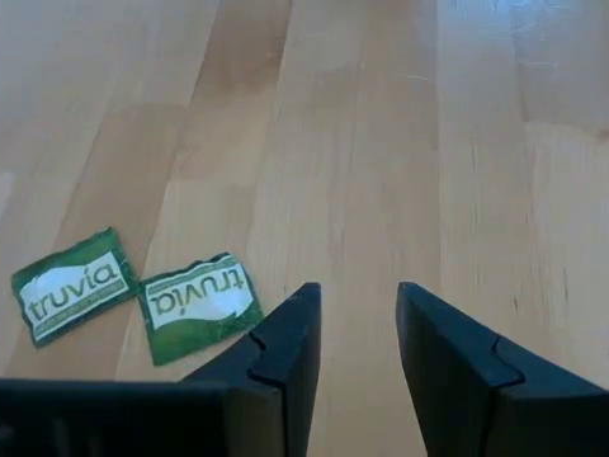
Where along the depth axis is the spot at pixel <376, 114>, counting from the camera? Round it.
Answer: From where the picture was taken, the spot at pixel <376, 114> is about 23cm away.
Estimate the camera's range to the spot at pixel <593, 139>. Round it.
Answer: The camera is separated from the spot at pixel <593, 139> by 22cm.
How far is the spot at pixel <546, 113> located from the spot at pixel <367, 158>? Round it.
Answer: Taking depth into account, the spot at pixel <546, 113> and the spot at pixel <367, 158> are 11cm apart.
